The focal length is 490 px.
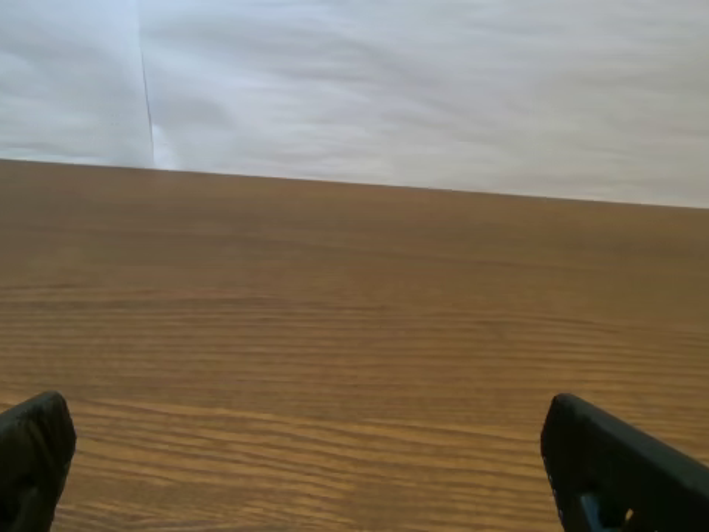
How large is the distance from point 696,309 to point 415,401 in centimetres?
31.3

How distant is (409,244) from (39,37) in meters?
0.488

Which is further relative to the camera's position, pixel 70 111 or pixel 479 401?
pixel 70 111

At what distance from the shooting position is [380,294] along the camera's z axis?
440 millimetres

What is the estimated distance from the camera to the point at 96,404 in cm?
29.8

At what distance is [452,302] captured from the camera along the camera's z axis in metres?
0.442

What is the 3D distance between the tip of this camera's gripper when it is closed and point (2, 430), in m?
0.055

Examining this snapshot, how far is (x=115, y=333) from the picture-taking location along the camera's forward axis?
35.6 cm

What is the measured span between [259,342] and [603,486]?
1.011 ft

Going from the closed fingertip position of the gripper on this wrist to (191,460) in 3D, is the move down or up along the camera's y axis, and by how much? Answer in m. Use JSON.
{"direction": "down", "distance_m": 0.080}

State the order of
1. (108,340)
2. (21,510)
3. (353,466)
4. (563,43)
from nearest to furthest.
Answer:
1. (21,510)
2. (353,466)
3. (108,340)
4. (563,43)

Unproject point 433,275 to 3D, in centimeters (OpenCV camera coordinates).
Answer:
(7.5, 0.9, 47.7)

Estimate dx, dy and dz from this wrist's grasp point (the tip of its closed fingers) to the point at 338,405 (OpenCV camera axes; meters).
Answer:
(-0.002, 0.062, 0.226)

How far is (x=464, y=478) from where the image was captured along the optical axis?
0.290 metres

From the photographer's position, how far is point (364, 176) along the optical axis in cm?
64.0

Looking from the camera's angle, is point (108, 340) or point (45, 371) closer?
point (45, 371)

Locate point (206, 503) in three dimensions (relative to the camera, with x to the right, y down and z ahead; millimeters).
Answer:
(-79, 126, 249)

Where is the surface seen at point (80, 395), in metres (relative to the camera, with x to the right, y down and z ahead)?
(-0.181, 0.085, 0.302)

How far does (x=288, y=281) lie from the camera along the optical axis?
17.39 inches

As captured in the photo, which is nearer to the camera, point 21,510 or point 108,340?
point 21,510

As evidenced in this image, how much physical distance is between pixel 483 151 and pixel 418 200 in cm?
10.3

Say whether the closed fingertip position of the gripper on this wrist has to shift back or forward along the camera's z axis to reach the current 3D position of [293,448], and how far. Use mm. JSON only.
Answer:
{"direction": "forward", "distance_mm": 191}

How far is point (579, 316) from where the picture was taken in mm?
447

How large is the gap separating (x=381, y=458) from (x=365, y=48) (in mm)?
445

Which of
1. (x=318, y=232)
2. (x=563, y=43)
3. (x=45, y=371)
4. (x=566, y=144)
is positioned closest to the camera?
(x=45, y=371)

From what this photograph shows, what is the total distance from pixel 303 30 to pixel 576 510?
551 millimetres

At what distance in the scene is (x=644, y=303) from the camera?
476 mm
